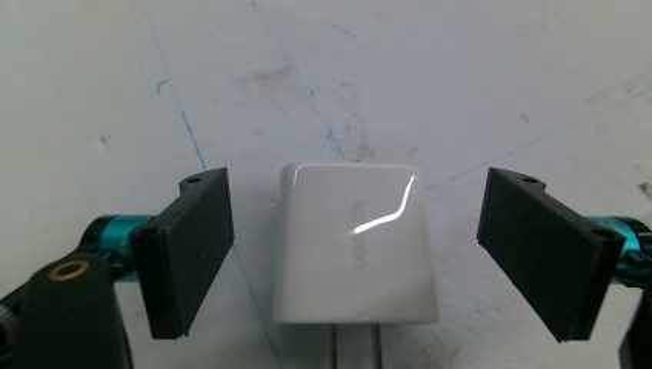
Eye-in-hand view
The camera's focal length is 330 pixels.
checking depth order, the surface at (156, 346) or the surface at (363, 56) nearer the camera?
The surface at (156, 346)
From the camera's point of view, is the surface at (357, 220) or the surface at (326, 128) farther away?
The surface at (326, 128)
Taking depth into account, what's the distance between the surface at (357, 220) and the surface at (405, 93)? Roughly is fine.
Approx. 9cm
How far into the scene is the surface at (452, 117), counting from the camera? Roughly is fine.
Approx. 15cm
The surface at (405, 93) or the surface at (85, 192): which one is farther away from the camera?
The surface at (405, 93)
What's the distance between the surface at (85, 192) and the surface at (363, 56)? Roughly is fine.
Approx. 14cm
